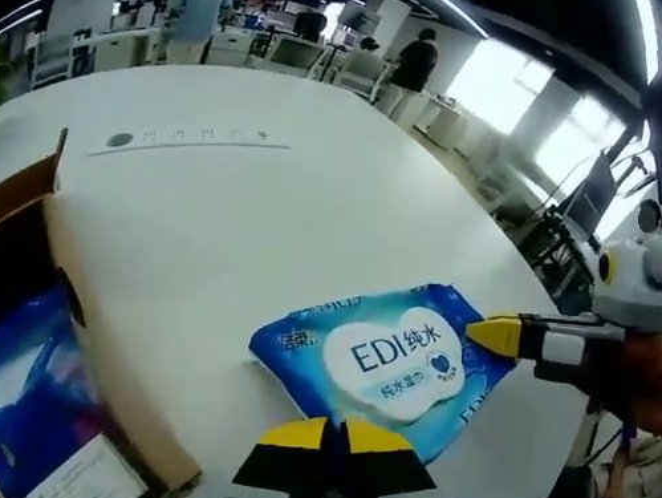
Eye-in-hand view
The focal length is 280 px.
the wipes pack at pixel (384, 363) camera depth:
5.6 inches
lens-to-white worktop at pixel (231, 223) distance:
9.5 inches
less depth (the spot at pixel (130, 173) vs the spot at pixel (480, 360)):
the spot at pixel (480, 360)
